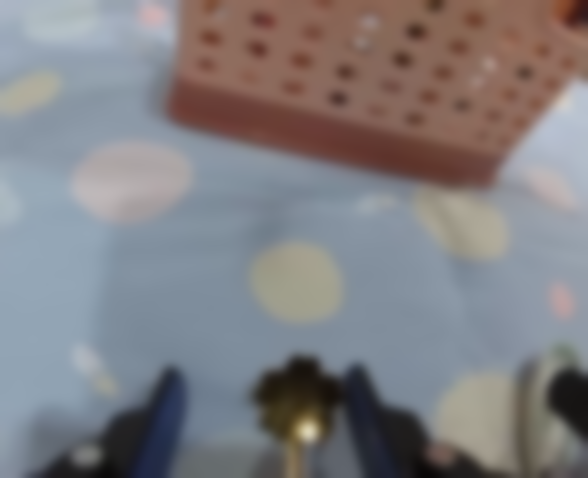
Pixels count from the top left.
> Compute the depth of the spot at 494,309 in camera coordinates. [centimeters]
17.0
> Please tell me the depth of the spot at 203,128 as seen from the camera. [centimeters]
18.6
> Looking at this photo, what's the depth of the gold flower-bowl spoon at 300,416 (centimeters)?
12.0
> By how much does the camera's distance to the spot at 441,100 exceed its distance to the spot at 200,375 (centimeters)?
4.6
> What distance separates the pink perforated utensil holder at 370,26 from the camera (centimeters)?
14.4
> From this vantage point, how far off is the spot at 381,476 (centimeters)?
8.0
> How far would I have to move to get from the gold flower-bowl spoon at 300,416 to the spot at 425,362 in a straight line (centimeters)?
5.6
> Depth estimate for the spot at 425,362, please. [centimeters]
14.8
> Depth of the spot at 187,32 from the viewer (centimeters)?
15.4
